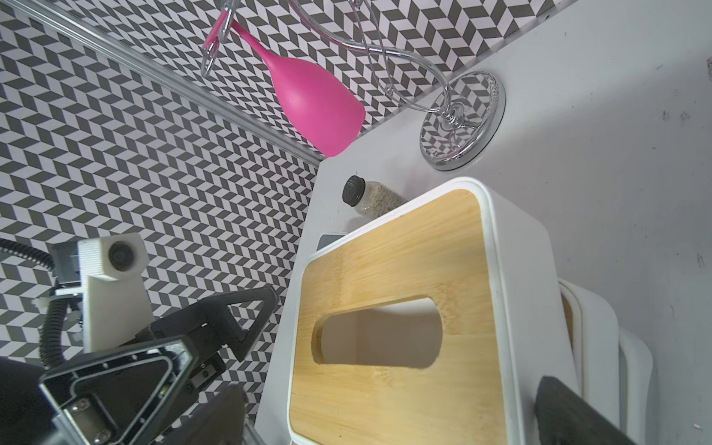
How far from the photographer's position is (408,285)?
0.134 meters

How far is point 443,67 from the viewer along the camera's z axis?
515mm

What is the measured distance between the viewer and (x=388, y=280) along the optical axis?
0.492 ft

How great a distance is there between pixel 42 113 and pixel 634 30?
3.130 ft

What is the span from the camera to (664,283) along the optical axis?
0.216 meters

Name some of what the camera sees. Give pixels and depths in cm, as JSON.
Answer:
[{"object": "small dark-capped jar", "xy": [368, 199], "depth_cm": 43.8}]

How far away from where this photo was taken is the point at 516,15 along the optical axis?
40.7cm

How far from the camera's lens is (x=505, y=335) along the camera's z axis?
0.284 ft

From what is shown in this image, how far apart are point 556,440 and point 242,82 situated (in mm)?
792

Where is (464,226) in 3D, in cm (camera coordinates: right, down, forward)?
(4.4, 0.2, 11.5)

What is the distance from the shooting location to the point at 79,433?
0.561 feet

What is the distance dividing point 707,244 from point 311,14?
55.6 cm

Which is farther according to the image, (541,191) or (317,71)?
(317,71)

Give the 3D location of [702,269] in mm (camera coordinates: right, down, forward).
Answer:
(258, 33, 202)

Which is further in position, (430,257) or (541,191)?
(541,191)

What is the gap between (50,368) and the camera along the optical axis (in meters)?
0.188

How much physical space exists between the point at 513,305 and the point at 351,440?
107 mm

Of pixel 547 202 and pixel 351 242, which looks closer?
pixel 351 242
